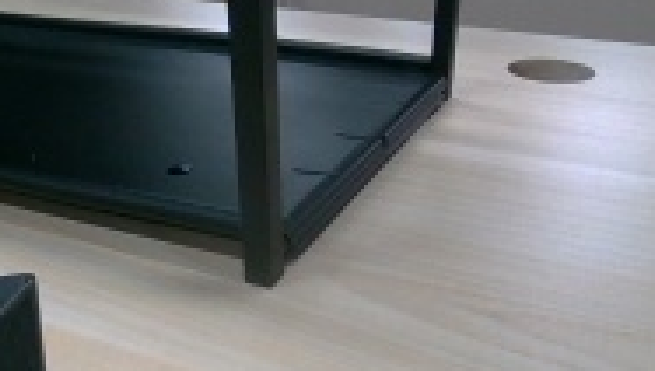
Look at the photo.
Input: I need to know which is nearer the camera, the spot at [639, 110] or the spot at [649, 75].
Output: That would be the spot at [639, 110].
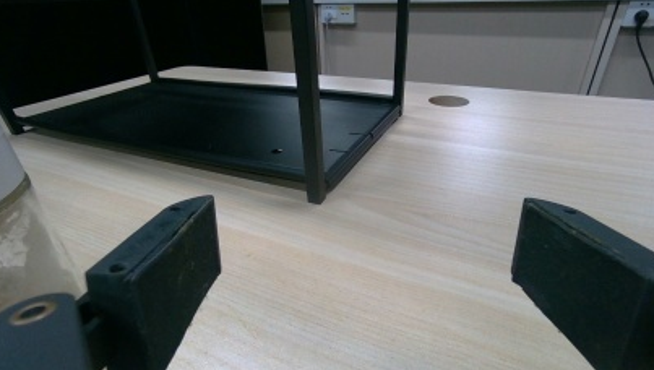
Input: I need to know which is nearer the camera, the spot at [333, 124] or the spot at [628, 21].
Output: That would be the spot at [333, 124].
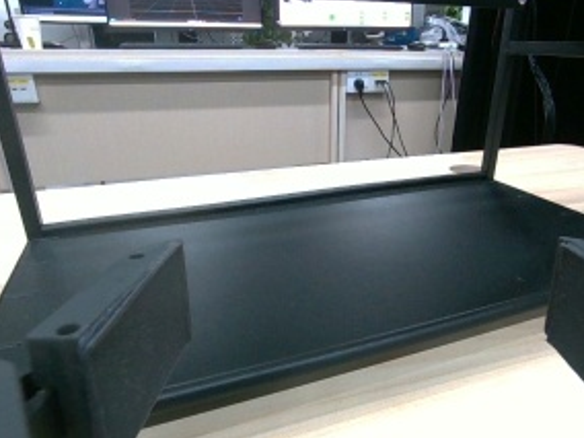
Input: I need to know which is nearer the camera, the spot at [282, 188] or the spot at [352, 221].
Output: That would be the spot at [352, 221].
